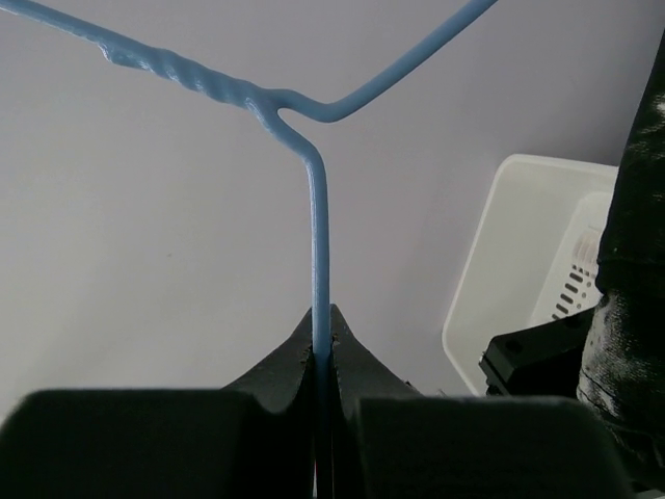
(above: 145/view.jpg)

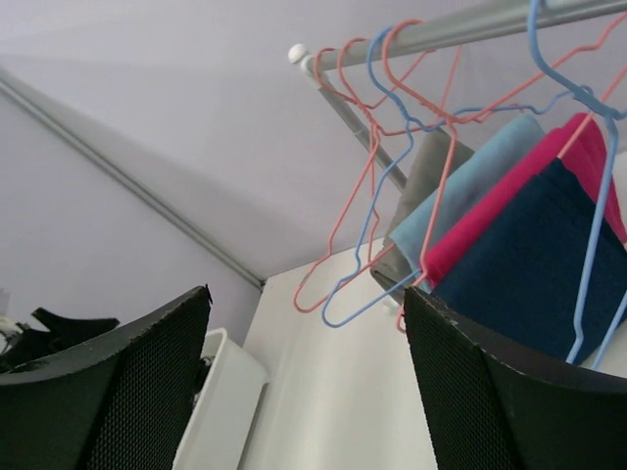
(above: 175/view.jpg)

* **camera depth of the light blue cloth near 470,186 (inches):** 19.1
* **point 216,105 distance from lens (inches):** 31.8
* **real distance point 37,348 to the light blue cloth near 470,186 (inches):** 25.1
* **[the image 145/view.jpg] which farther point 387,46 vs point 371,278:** point 371,278
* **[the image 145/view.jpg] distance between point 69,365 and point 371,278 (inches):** 20.1
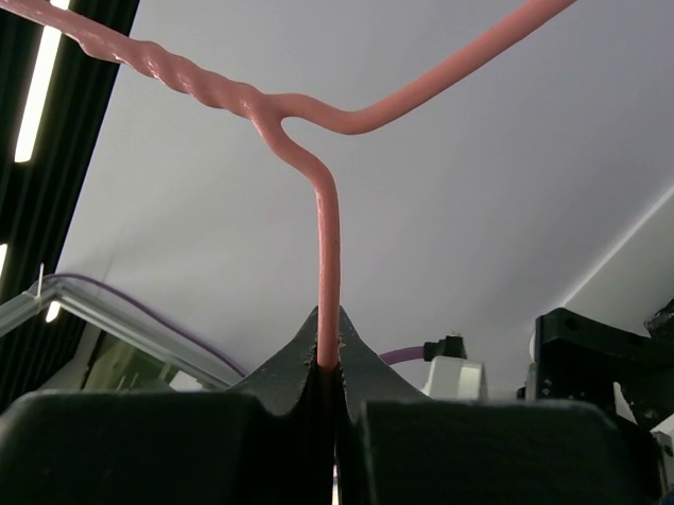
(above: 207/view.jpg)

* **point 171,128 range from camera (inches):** 24.4
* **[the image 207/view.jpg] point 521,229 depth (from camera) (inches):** 24.4
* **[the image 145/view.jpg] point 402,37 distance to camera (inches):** 22.5
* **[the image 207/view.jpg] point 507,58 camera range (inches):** 21.1
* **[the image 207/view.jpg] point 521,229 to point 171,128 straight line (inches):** 21.4
